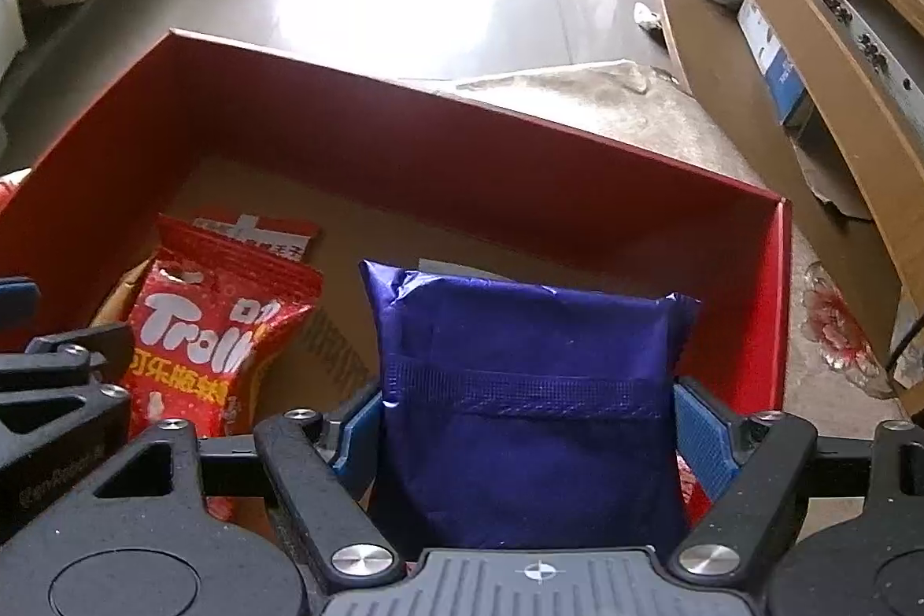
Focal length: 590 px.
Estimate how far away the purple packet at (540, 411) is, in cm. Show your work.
Physical span ≈ 6.2 cm
Edges: (382, 404), (675, 417)
Span in the image = sqrt((675 - 382)^2 + (417 - 404)^2) = 293 px
Depth = focal length * physical span / span in the image = 590 * 6.2 / 293 = 12.5 cm
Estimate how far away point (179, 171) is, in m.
0.253
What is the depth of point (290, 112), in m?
0.237
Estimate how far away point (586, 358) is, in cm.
12.2
